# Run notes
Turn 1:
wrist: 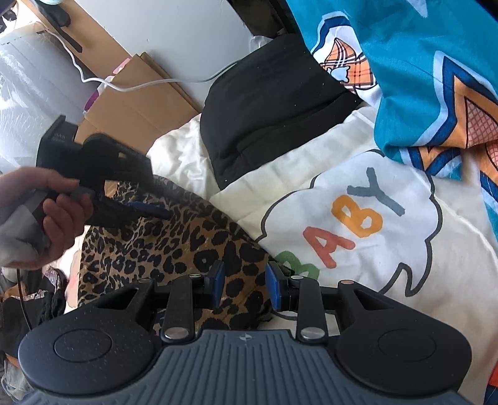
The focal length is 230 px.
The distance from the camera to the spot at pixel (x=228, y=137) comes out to 10.9 inches.
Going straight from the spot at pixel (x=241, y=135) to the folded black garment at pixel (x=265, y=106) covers 1.9 inches.
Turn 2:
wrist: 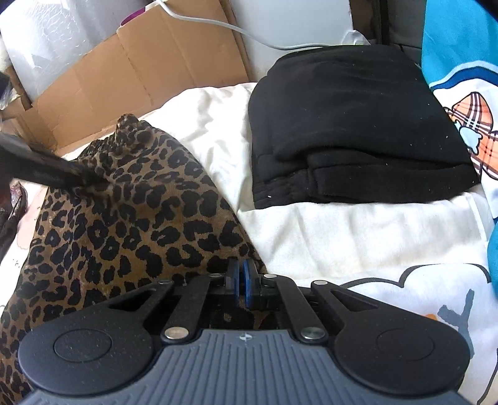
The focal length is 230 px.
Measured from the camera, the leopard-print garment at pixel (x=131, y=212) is 7.5 inches away.
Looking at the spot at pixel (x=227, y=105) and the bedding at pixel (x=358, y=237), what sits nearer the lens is the bedding at pixel (x=358, y=237).
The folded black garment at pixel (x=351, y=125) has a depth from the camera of 6.4 inches.
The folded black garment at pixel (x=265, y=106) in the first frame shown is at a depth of 10.4 inches.
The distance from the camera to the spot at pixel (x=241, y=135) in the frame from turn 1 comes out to 10.5 inches.
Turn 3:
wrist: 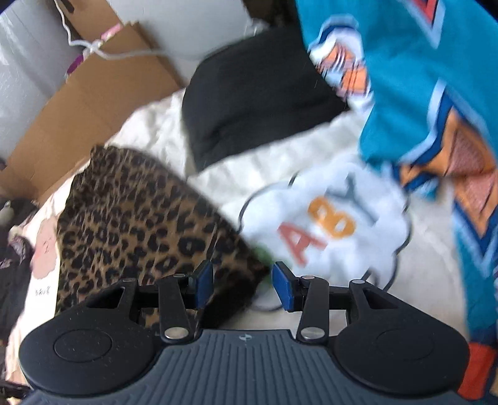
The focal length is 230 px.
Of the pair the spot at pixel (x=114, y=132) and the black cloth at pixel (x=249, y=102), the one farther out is the spot at pixel (x=114, y=132).
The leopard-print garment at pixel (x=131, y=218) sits 10.4 inches from the camera.
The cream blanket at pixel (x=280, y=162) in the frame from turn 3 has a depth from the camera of 9.5 inches.
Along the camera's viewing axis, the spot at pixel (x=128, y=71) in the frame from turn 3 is 15.3 inches out.
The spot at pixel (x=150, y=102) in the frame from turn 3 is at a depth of 18.6 inches.
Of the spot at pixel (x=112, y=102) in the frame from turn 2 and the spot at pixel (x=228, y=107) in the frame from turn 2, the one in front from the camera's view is the spot at pixel (x=228, y=107) in the frame from turn 2.
